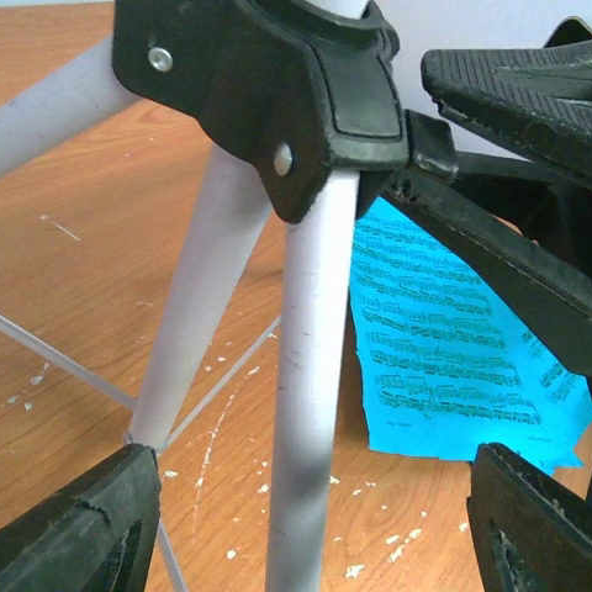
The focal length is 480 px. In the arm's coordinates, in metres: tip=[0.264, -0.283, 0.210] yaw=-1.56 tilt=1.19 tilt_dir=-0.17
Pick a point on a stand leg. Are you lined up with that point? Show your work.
Stand leg: at (317, 243)
Spot straight below the gripper: (292, 493)
Gap right in the picture ≈ -0.012 m (measured parallel to the ground, though from here the point appears right of the landing spot)
Gap up in the picture ≈ 0.030 m
Picture right, in the arm's axes = (cos(yaw), sin(yaw)) = (cos(-1.56), sin(-1.56)) = (0.011, -1.000)
Picture up, in the arm's axes = (-sin(yaw), cos(yaw)) = (1.000, 0.011)
Move = gap right · picture right + gap up · picture up = -0.012 · (0.011, -1.000) + 0.030 · (1.000, 0.011) = (0.030, 0.012) m
New position = tip + move = (0.264, -0.283) + (0.030, 0.012) = (0.294, -0.271) m
Length of the move = √(0.030² + 0.012²) = 0.032 m
Lined up (within 0.02 m)? 0.032 ≥ 0.02, so no
